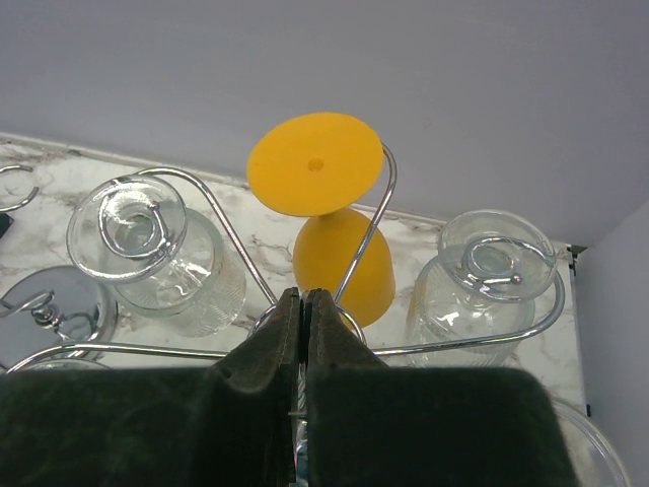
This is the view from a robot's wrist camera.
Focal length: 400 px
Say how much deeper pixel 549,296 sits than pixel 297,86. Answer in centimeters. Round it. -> 10
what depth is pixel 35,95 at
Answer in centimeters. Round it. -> 56
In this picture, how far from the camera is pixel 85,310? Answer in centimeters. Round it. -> 49
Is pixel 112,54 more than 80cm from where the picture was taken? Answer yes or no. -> No.
